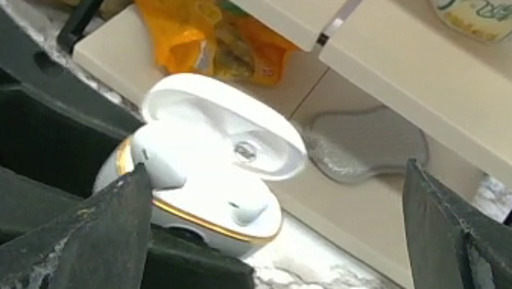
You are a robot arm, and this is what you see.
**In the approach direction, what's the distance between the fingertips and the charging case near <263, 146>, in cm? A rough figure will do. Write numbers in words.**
Three centimetres

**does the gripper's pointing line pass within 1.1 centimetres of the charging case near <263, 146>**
Nope

